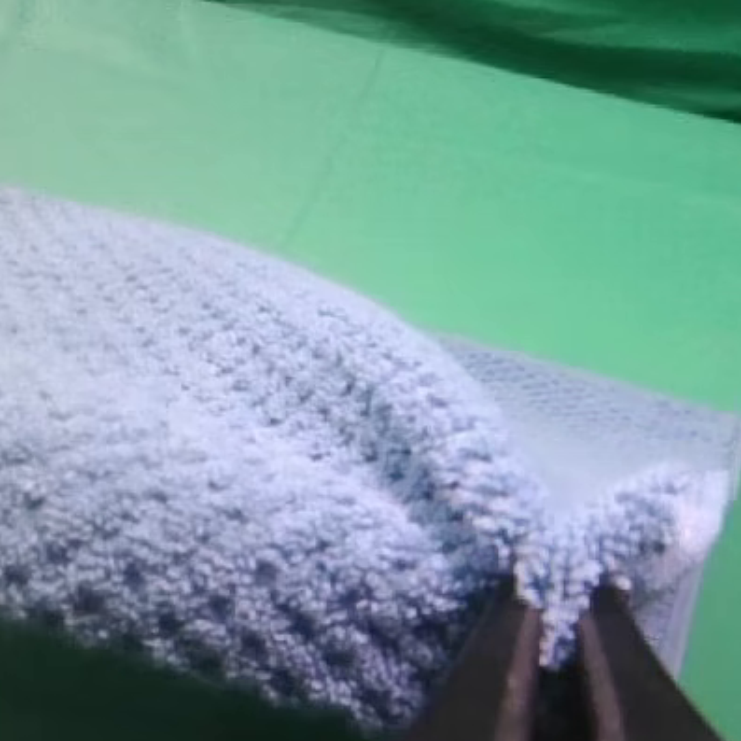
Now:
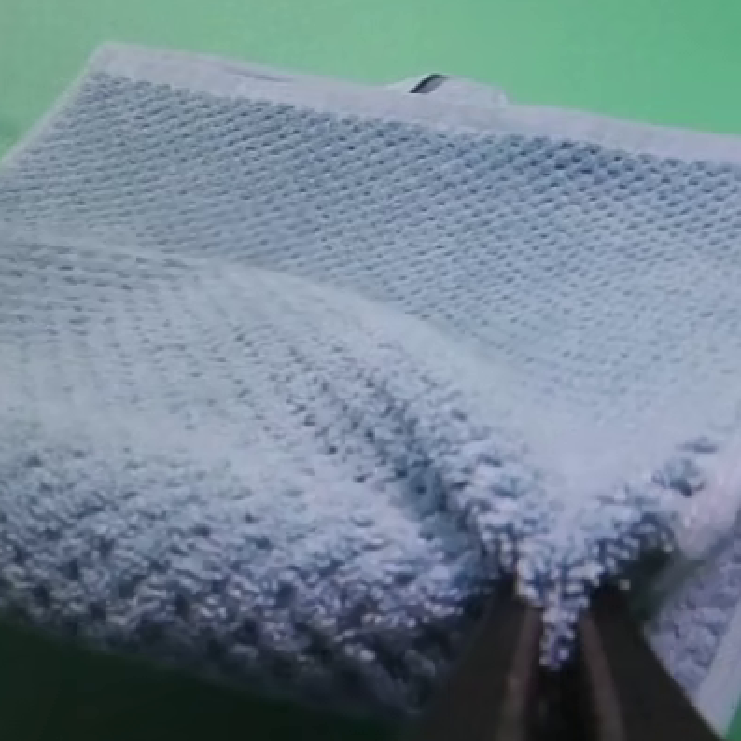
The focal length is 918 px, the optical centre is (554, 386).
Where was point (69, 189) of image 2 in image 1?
out of view
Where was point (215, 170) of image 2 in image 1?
out of view
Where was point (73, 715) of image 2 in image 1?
out of view
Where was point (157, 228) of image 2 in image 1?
out of view
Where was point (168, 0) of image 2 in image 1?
out of view
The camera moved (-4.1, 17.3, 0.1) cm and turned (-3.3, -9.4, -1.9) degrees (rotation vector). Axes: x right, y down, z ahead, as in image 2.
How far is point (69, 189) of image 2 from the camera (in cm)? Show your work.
In image 1: out of view, so can't triangulate
Depth by eye ≈ 41.2 cm
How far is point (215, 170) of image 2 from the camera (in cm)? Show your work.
In image 1: out of view, so can't triangulate
Depth by eye ≈ 40.8 cm
